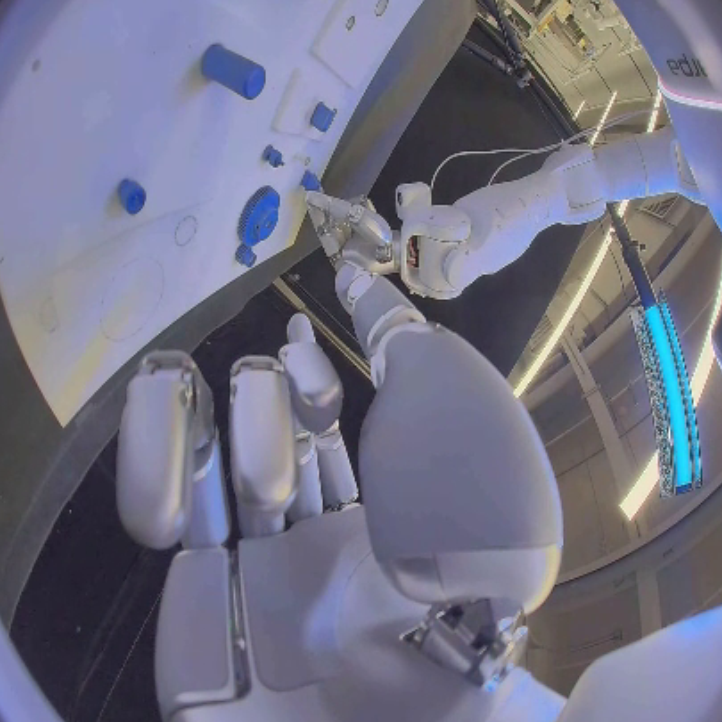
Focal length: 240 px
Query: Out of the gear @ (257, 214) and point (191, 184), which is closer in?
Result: Point (191, 184) is the nearer one.
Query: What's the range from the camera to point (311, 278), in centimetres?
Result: 119.6 centimetres, roughly.
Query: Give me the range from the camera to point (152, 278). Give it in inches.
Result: Point (152, 278) sits about 5.9 inches away.
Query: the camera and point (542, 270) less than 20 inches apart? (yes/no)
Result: no
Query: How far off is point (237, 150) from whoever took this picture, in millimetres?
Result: It's roughly 159 millimetres from the lens.
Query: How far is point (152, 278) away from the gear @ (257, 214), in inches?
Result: Around 4.8 inches, point to point.
